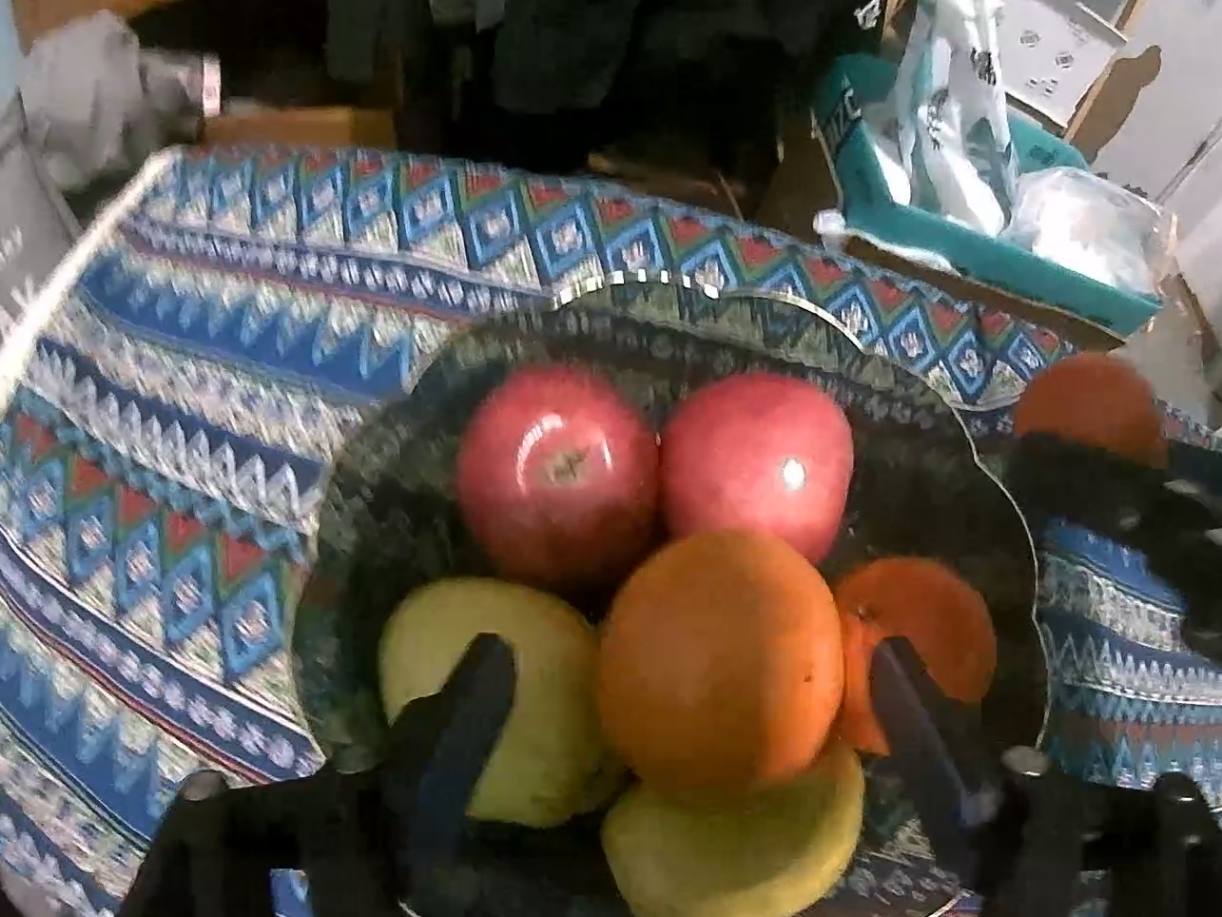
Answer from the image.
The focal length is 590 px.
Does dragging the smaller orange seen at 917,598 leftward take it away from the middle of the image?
no
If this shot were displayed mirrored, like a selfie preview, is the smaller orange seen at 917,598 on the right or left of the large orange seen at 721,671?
left
